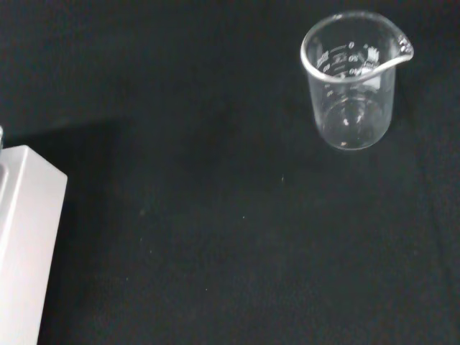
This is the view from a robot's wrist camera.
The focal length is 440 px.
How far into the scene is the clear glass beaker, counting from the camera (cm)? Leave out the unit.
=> 28.1
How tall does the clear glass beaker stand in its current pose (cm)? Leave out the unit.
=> 7.3
